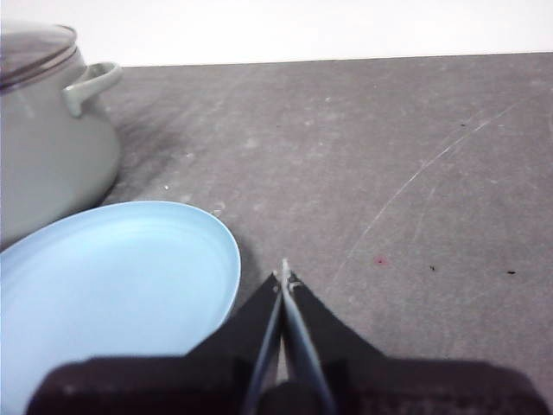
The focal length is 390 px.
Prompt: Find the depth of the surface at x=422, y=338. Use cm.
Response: 24.0 centimeters

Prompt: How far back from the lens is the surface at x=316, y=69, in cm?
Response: 68.6 centimeters

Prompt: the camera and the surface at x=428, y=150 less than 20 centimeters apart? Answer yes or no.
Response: no

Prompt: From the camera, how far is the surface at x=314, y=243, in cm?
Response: 31.9 centimeters

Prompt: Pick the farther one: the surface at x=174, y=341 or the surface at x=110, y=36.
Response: the surface at x=110, y=36

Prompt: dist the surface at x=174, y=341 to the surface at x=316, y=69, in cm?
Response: 56.1 centimeters

